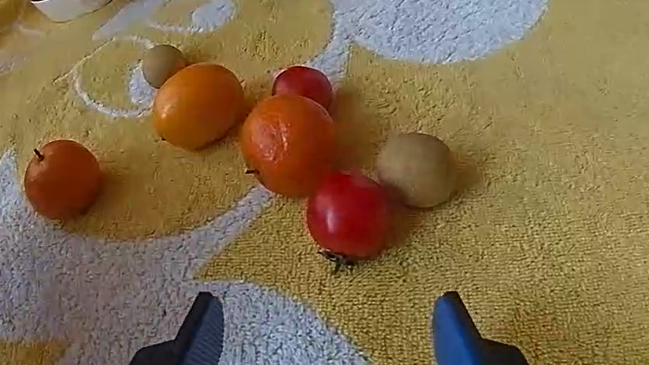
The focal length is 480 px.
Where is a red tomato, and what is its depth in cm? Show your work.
Location: (348, 209)
Edge pixels: (306, 205), (389, 224)
Size in the image = √((389 − 306)² + (224 − 205)²) = 85 px
True size ≈ 2.8 cm
Distance from the camera = focal length × true size / size in the image = 480 × 2.8 / 85 = 15.8 cm
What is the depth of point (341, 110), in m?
0.219
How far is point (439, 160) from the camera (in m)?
0.164
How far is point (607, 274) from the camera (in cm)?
14.1
